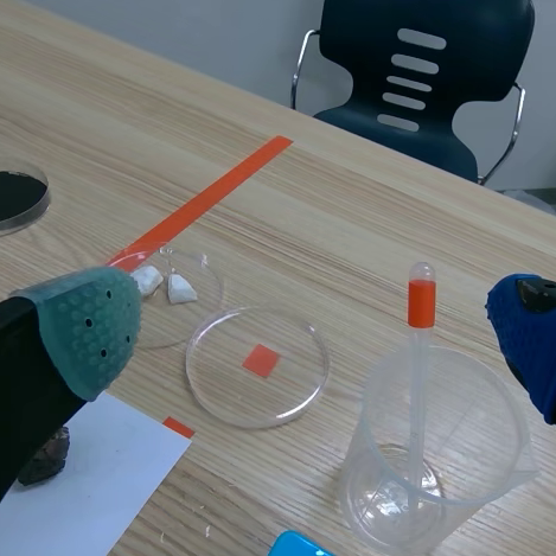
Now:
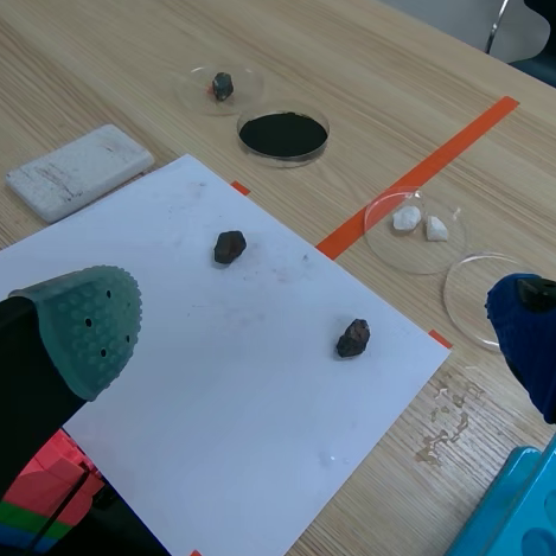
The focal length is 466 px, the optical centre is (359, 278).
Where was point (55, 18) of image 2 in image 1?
out of view
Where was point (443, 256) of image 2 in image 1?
[191, 320]
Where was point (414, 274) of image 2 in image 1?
[150, 349]
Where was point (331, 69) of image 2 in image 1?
[68, 120]
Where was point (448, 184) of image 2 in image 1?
[204, 234]
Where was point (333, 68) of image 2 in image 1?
[71, 118]
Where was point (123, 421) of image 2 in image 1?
out of view
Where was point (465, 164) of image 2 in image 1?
[226, 210]
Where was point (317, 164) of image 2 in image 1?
[31, 230]
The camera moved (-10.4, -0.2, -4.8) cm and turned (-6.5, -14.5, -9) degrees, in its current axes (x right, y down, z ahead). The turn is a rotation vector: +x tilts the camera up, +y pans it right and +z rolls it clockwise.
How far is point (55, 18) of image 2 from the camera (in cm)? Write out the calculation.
In image 1: out of view, so can't triangulate
Estimated depth ≈ 53.2 cm
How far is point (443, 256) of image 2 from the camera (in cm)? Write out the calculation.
In image 1: (191, 320)
Lens distortion: small
Without the rotation = (191, 320) rotated by (6.5, 14.5, 9) degrees = (315, 250)
Disparity in x = 315 − 443 = -128 px
Pixels from centre = 315 − 359 = -44 px
Depth = (focal length × move right − pixels from centre × move ahead) ÷ disparity = (466 × (-10.4) − (-44) × (-4.8)) ÷ (-128) = (-4846.4 − 211.2) ÷ (-128) = -5057.6 ÷ (-128) = 39.5 cm
